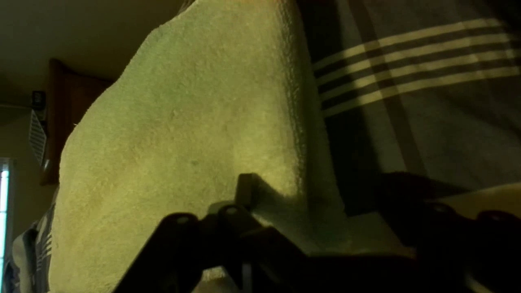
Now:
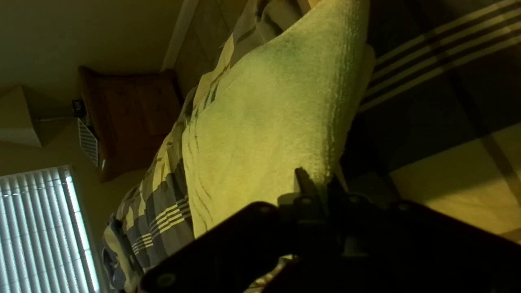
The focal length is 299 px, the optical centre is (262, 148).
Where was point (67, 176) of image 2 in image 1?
[5, 170]
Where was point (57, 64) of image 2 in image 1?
[26, 49]
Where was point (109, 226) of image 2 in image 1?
[20, 237]
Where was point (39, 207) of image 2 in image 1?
out of view
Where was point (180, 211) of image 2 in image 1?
hidden
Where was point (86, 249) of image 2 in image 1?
[1, 257]
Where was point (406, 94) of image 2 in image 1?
[332, 120]
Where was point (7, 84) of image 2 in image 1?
out of view
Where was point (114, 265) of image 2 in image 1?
[16, 283]
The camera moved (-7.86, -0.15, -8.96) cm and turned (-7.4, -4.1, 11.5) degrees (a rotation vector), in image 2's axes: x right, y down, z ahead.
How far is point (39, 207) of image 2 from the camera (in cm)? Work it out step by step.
Match in image 1: out of view, so can't triangulate
Depth ≈ 193.1 cm
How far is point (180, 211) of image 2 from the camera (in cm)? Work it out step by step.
Match in image 1: hidden, so can't triangulate
Depth ≈ 57.6 cm
